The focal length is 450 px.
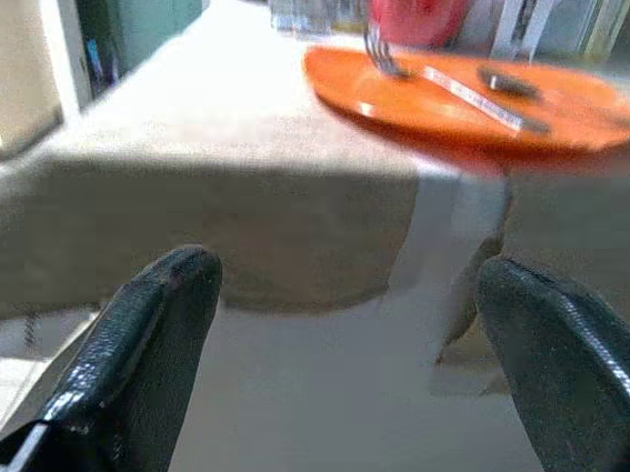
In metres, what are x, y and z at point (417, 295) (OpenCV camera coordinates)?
(0.066, 0.039, 0.294)

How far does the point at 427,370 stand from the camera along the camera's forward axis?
1.130ft

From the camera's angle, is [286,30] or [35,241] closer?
[35,241]

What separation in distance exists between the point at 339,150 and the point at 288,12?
42.5 cm

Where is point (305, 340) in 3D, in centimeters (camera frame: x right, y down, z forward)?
(-0.7, 7.2, 31.4)

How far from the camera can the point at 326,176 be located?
0.732 ft

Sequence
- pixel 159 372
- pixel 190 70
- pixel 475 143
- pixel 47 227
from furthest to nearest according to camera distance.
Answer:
pixel 190 70 > pixel 475 143 > pixel 47 227 > pixel 159 372

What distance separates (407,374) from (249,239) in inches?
7.24

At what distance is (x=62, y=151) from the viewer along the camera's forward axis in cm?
20.7

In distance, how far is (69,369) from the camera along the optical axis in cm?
6.0

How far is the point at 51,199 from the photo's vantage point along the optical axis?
212 mm

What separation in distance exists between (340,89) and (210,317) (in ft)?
0.822

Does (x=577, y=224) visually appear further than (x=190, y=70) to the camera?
No

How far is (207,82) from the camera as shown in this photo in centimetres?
32.1

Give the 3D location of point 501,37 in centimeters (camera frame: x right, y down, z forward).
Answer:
(20.8, -22.2, 50.3)

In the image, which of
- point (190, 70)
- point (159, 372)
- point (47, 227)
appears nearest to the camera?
point (159, 372)

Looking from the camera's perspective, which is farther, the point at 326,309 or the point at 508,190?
the point at 326,309

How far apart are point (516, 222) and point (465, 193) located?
0.121 ft

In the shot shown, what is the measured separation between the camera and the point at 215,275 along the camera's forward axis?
0.326 ft

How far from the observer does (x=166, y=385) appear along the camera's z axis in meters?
0.073

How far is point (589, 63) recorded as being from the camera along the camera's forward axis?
532mm

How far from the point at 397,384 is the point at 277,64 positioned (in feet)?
0.916

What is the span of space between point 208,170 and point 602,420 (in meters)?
0.186
